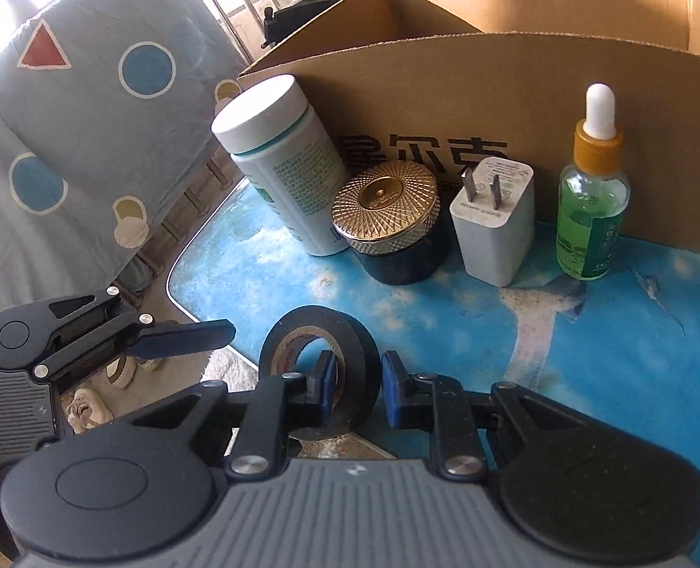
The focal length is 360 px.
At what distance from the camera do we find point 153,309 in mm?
1123

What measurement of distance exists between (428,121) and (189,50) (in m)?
1.356

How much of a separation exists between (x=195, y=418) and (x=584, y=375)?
0.154 metres

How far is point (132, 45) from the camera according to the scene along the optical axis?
87.8 centimetres

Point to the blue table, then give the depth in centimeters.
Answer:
(594,346), 13.9 centimeters

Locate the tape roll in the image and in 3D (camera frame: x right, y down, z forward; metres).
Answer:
(352, 346), at (0.001, 0.024, 0.141)

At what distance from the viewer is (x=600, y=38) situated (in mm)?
83

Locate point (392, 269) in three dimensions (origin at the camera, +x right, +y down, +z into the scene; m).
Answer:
(0.023, -0.008, 0.192)

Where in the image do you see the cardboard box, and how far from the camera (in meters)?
(522, 89), 0.123 meters

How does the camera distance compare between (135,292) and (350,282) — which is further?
(135,292)

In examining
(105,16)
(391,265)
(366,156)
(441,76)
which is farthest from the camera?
(105,16)

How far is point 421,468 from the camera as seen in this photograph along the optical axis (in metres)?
0.058

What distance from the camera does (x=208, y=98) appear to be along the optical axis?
119.1cm

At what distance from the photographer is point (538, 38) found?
0.322ft

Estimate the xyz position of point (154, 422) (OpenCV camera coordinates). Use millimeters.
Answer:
(-45, 32, 70)

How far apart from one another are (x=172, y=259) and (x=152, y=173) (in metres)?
0.332

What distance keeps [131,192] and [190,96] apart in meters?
0.422

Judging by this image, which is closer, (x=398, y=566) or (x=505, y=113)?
(x=398, y=566)

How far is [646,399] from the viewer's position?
11.4 centimetres

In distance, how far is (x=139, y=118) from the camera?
3.278 ft
